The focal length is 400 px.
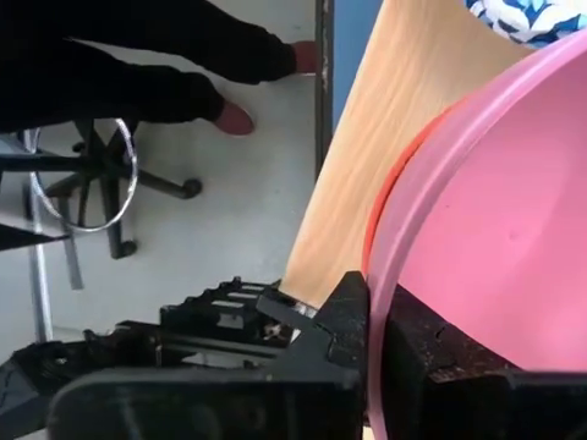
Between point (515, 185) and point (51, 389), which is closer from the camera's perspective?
point (515, 185)

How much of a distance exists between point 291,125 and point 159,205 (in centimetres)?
61.8

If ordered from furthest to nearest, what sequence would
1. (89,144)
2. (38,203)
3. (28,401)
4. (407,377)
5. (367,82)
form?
1. (38,203)
2. (89,144)
3. (28,401)
4. (367,82)
5. (407,377)

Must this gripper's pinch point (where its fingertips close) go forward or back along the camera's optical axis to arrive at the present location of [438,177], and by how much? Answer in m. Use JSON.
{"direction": "back", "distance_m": 0.030}

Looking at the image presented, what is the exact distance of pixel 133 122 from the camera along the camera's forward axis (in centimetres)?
146.8

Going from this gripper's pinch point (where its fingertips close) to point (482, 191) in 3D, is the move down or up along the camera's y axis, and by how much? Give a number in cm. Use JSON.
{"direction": "up", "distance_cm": 2.8}

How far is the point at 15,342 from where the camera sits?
6.541ft

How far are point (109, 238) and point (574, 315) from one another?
165.2 centimetres

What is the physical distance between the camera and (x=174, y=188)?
1.443 meters

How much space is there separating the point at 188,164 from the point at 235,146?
20.6 cm

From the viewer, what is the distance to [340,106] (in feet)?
1.306

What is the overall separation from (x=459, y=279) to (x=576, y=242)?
0.155 ft

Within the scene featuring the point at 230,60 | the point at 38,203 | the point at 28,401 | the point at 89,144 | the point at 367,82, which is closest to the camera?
the point at 367,82

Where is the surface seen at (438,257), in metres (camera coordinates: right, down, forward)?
(0.047, 0.012, 0.124)

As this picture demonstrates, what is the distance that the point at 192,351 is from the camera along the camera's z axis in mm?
473

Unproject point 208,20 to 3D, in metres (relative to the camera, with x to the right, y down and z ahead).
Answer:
(-0.187, -0.448, 0.895)

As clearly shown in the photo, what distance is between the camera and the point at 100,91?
869 millimetres

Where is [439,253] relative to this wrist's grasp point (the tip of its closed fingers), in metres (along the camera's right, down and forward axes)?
(0.027, -0.008, 0.016)

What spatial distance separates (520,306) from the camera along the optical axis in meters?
0.138

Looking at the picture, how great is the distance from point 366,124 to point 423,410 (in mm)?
214

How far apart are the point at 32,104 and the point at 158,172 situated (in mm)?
799

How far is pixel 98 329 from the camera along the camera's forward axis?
1754mm

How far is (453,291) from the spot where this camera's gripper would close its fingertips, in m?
0.040

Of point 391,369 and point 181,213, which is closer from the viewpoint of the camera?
point 391,369

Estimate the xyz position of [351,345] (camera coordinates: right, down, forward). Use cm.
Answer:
(1.0, 2.1, 6.4)

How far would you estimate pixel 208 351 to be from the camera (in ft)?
1.544

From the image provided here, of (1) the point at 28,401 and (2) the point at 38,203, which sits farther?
(2) the point at 38,203
